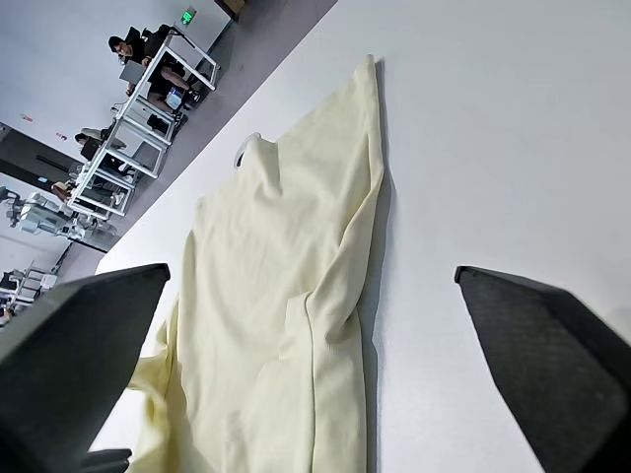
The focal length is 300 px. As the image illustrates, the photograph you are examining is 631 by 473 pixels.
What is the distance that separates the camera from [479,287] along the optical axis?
0.09 metres

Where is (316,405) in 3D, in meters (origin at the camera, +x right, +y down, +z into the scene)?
(0.001, 0.080, 0.158)

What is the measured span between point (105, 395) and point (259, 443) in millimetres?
148

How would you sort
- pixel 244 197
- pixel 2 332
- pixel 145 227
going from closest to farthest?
1. pixel 2 332
2. pixel 244 197
3. pixel 145 227

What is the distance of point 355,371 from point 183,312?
257 millimetres

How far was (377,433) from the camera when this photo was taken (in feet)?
0.48

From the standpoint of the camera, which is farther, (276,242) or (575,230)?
(276,242)

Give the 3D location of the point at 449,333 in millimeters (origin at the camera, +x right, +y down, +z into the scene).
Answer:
(64, 38, 143)

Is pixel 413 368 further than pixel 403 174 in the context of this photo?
No

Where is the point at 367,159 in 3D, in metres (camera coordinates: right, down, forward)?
(0.041, -0.073, 0.233)

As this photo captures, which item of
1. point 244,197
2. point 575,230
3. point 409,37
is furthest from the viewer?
point 244,197

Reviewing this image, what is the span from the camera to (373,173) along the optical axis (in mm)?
217

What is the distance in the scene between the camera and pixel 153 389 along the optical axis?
29.7 centimetres

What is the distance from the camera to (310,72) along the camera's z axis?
371 millimetres

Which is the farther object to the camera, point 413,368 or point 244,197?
point 244,197

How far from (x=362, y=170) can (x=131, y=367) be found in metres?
0.20

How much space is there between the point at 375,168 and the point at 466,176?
2.62 inches

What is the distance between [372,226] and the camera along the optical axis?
0.20 meters

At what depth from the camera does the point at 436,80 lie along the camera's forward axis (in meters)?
0.21

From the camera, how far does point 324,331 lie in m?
0.17

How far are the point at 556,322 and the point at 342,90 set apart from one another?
298 millimetres

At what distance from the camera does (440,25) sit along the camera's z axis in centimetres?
23.5

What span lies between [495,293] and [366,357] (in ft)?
0.34
